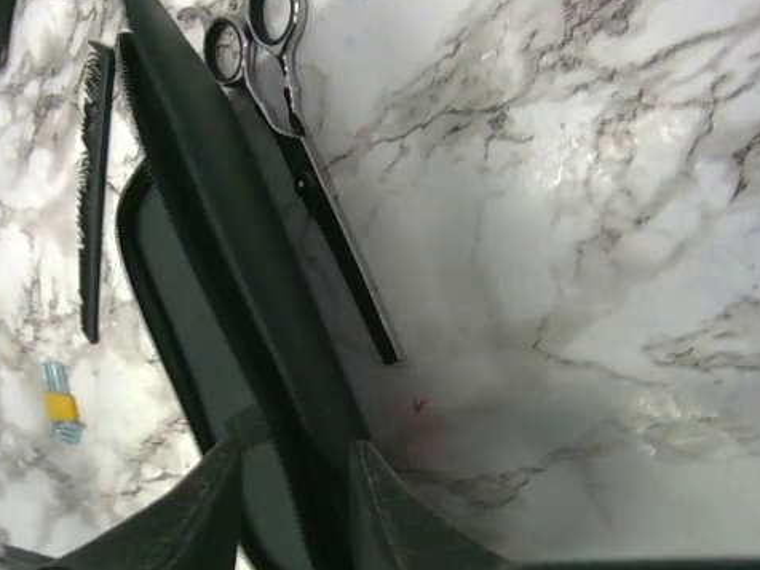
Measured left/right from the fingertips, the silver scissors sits 2.7 centimeters to the left.
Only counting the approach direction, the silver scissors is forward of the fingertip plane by 16.9 centimeters.
